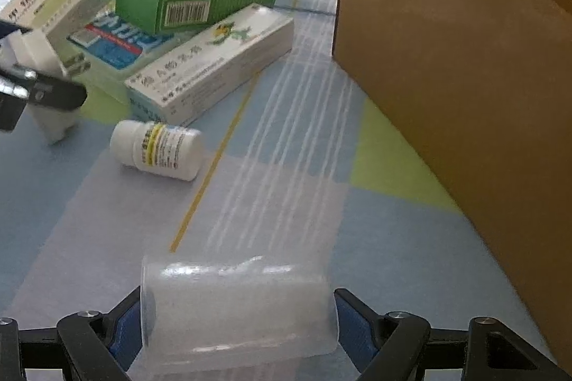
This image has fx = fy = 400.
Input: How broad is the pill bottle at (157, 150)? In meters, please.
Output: 0.027 meters
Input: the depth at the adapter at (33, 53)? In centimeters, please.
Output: 18.8 centimeters
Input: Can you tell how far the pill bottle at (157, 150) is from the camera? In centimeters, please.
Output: 20.0 centimeters
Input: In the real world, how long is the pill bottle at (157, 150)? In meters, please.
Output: 0.053 meters
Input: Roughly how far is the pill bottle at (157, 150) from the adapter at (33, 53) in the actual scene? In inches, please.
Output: 3.7 inches
